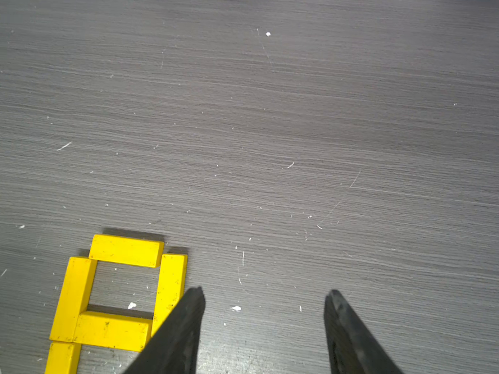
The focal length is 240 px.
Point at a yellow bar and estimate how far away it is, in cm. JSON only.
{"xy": [111, 248], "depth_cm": 32.0}
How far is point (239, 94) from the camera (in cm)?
38.1
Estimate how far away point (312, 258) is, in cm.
31.9
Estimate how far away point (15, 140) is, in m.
0.380
